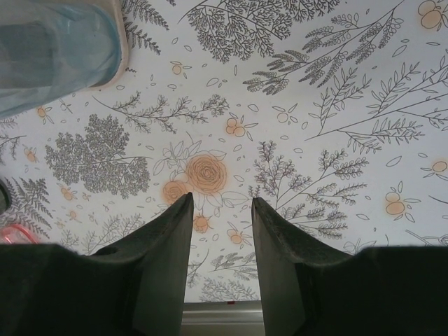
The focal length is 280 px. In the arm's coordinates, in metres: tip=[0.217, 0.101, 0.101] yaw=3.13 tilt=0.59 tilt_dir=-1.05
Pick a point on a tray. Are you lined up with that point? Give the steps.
Tray: pixel (123, 42)
Where the gripper would land: (259, 151)
Gap right in the picture ~ -0.109 m
Gap up in the picture ~ 0.085 m
Picture right, in the arm's axes = (cos(yaw), sin(yaw)) = (cos(3.13), sin(3.13)) = (-1.000, 0.012)
Picture up, in the arm's axes = (-sin(yaw), cos(yaw)) = (-0.012, -1.000)
Move = gap right * picture right + gap up * picture up = -0.109 * (-1.000, 0.012) + 0.085 * (-0.012, -1.000) = (0.108, -0.086) m
New position = tip + move = (0.217, 0.101) + (0.108, -0.086) = (0.325, 0.015) m
Length of the move = sqrt(0.108**2 + (-0.086)**2) = 0.138 m
Lined up (within 0.02 m)? 0.138 >= 0.02, so no
